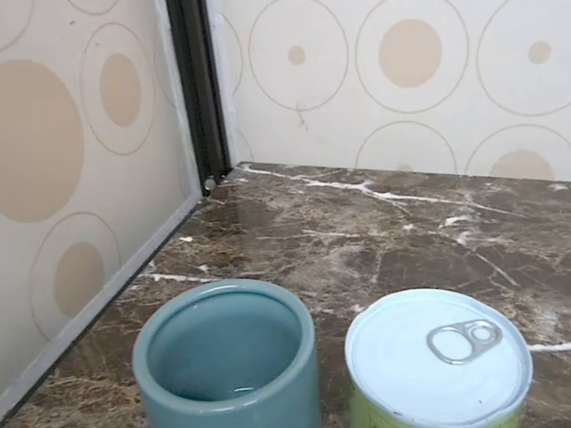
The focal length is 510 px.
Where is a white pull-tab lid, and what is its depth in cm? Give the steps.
Location: (438, 409)
Opposite edges: (347, 359), (530, 359)
Size in the image = 530 - 347 = 183 px
True size ≈ 7.4 cm
Distance = focal length × true size / size in the image = 510 × 7.4 / 183 = 20.6 cm
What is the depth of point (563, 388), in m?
0.271
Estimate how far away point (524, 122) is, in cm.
48.0
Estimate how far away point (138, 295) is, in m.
0.369
